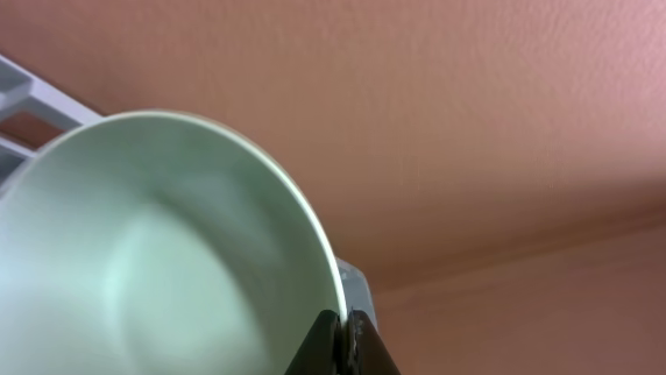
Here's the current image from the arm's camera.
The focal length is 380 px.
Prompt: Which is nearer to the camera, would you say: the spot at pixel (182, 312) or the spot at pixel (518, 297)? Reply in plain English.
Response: The spot at pixel (182, 312) and the spot at pixel (518, 297) differ in depth, and the closer of them is the spot at pixel (182, 312).

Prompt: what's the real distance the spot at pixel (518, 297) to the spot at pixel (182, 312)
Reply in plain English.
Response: The estimated distance from the spot at pixel (182, 312) to the spot at pixel (518, 297) is 0.593 m.

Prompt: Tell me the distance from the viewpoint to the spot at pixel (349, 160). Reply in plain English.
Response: The camera sees the spot at pixel (349, 160) at a depth of 0.292 m.

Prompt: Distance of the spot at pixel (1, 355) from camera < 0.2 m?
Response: Yep.

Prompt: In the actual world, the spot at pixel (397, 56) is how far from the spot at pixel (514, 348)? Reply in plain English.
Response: Taking depth into account, the spot at pixel (397, 56) and the spot at pixel (514, 348) are 0.546 m apart.

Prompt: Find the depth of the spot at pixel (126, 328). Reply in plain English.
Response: Relative to the camera, the spot at pixel (126, 328) sits at a depth of 0.136 m.

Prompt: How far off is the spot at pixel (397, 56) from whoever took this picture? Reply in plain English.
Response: The range from the camera to the spot at pixel (397, 56) is 0.207 m.

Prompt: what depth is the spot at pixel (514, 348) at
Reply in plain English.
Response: The spot at pixel (514, 348) sits 0.574 m from the camera.

